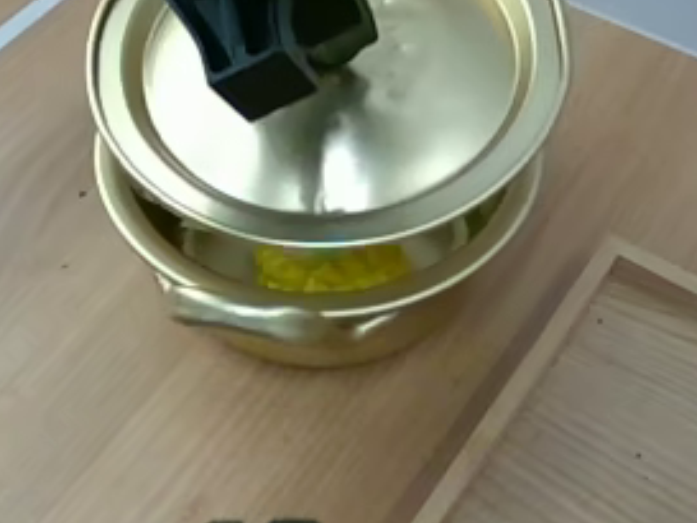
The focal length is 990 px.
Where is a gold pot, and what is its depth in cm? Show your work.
Pixel: (407, 164)
Edges: (111, 214), (564, 40)
Apparent span = √((564 − 111)² + (214 − 40)²) = 485 px
Real span ≈ 16.8 cm
Depth = focal length × real span ÷ apparent span = 990 × 16.8 ÷ 485 = 34.3 cm
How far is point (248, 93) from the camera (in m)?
0.235
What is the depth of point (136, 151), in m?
0.319
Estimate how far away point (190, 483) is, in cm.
36.4
